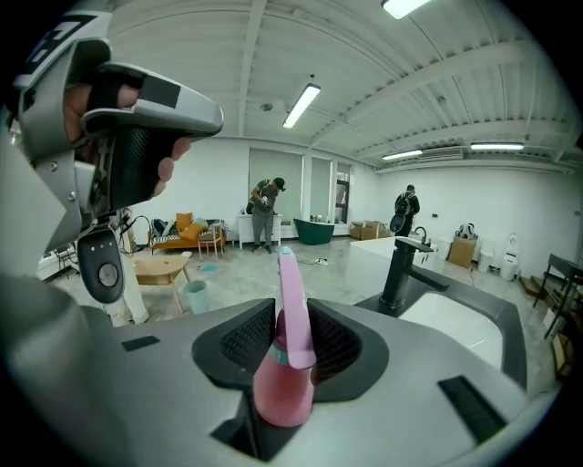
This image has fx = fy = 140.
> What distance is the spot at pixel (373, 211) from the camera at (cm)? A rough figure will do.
489 cm
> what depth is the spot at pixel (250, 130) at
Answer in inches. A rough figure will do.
112 in
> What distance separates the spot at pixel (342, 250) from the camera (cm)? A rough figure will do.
330 cm
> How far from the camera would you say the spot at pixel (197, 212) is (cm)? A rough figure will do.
304 cm
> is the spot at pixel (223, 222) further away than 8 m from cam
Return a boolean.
false
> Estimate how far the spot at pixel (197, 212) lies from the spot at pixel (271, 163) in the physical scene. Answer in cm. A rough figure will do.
232 cm
